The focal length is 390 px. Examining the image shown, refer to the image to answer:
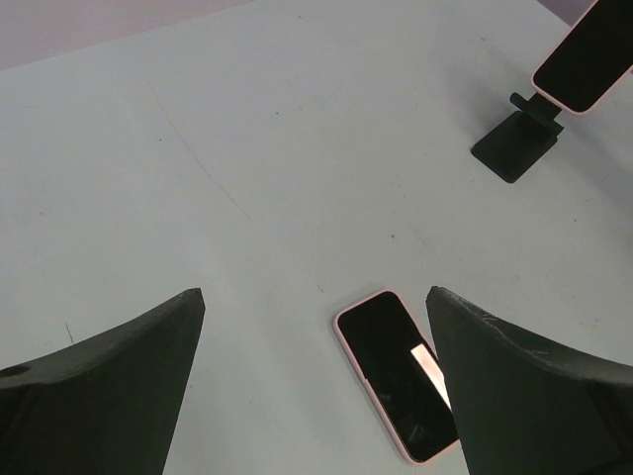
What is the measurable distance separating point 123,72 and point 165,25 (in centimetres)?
10.9

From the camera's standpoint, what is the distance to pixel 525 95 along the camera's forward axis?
0.569 metres

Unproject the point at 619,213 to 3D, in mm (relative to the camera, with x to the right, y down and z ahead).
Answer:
(378, -35, 483)

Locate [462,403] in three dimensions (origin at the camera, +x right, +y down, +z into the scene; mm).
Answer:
(42, 48, 113)

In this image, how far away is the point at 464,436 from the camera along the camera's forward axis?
11.2 centimetres

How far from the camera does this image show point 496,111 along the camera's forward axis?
1.797ft

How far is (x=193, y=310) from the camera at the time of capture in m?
0.136

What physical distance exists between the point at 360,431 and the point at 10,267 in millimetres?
380

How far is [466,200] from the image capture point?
0.472 metres

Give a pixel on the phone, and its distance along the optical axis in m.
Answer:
(588, 59), 0.423 m

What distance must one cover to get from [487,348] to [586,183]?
0.518 meters

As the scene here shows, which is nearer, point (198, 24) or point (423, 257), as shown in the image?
point (423, 257)

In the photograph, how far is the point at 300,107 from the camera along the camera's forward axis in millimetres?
520

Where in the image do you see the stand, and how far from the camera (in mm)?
(517,146), 509 mm

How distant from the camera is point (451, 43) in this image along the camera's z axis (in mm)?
611

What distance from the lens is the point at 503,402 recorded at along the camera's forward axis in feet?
0.285

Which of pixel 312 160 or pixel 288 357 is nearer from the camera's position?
pixel 288 357

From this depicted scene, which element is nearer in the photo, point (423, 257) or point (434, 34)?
point (423, 257)

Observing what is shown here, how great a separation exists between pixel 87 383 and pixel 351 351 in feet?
1.026
